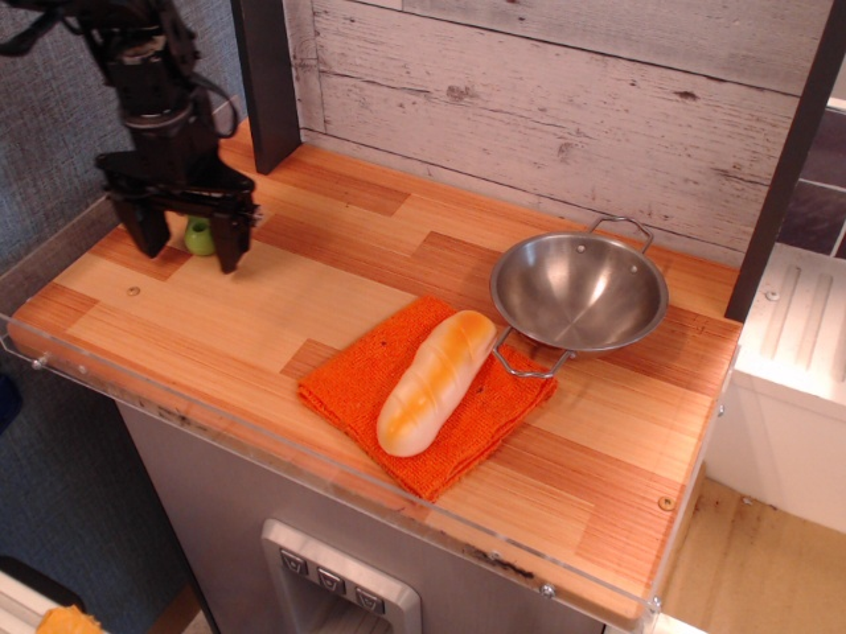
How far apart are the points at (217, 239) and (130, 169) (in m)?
0.065
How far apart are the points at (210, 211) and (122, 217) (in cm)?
5.9
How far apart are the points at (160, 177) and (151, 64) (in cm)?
7.4
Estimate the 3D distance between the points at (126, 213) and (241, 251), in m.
0.073
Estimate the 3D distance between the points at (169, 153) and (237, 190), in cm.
4.1
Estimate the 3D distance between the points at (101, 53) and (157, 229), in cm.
13.2
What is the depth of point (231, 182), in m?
0.467
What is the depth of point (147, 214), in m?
0.508
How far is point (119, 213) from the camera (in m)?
0.493
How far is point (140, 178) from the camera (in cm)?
47.1
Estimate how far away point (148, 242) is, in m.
0.514
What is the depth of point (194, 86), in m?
0.458
